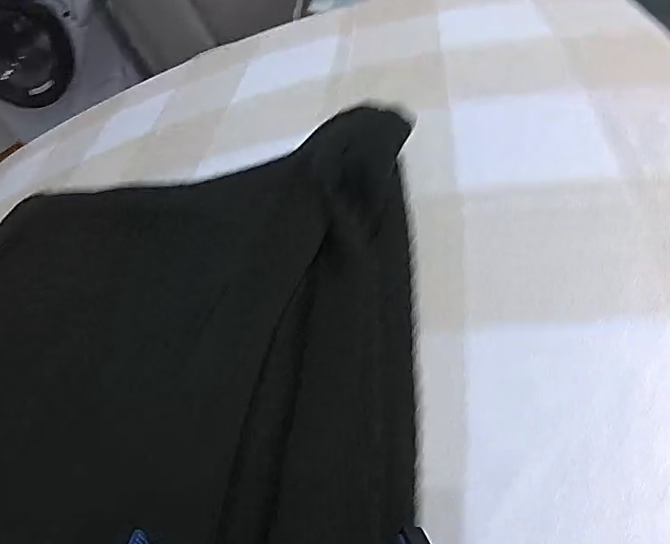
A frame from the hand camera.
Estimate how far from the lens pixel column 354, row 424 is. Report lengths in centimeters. 14.9 cm
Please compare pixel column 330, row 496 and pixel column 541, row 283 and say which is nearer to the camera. pixel column 330, row 496
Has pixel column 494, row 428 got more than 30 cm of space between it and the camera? no
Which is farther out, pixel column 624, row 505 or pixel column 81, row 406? pixel column 81, row 406
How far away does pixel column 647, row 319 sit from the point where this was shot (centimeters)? 16.7 cm
